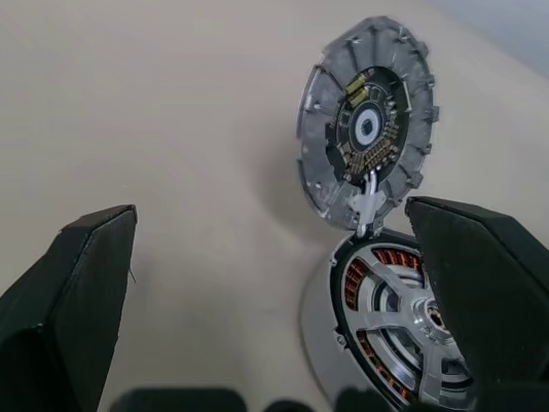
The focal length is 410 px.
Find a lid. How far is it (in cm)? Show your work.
Position in the image: (368, 113)
Opposite edges: (336, 225), (395, 22)
Span in pixels = √((395 - 336)² + (225 - 22)²) = 211 px
Actual span ≈ 8.4 cm
Depth = focal length × actual span / span in pixels = 410 × 8.4 / 211 = 16.3 cm
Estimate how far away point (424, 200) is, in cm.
10.0
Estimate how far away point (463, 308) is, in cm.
8.0
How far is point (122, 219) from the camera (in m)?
0.094
